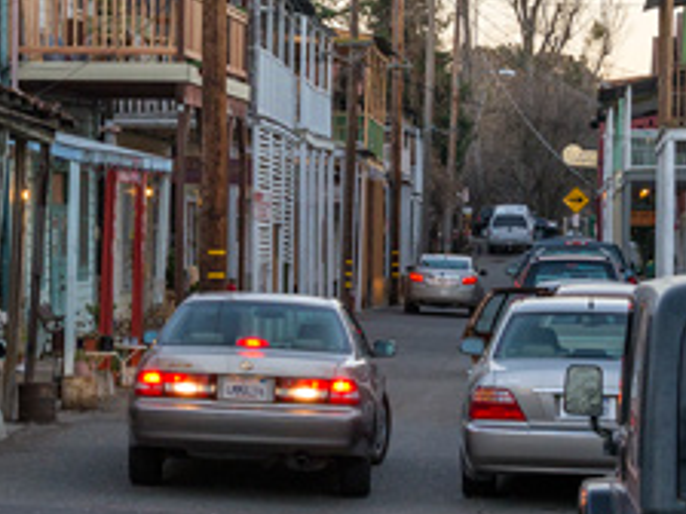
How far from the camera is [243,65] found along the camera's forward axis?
113 feet

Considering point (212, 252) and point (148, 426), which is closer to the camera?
point (148, 426)

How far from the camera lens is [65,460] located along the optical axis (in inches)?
654

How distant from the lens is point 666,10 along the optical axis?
29.7m

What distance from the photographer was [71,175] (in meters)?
21.3

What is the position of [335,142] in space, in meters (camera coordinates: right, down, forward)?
(-0.20, -2.97, 53.25)

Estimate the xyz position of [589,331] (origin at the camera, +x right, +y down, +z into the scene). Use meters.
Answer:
(1.81, 0.55, 15.29)

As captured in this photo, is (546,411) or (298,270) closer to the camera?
(546,411)

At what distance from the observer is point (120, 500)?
46.7ft

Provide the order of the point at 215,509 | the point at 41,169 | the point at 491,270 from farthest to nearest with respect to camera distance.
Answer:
the point at 491,270
the point at 41,169
the point at 215,509

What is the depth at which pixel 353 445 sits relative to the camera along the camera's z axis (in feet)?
47.3

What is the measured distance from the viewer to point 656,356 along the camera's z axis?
639cm

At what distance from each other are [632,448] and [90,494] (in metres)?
8.26

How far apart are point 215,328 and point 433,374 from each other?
14.4 m

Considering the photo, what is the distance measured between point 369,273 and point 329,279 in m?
7.38

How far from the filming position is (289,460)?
14.9 metres

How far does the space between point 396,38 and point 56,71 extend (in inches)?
1052

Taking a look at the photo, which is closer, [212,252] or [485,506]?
[485,506]

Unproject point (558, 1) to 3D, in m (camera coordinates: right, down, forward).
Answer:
(7.81, -9.27, 75.01)

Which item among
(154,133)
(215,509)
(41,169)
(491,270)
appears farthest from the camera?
(491,270)

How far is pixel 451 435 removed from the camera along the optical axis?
1997 centimetres

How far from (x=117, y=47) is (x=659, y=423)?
21.8m

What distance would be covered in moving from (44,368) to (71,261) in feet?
16.8
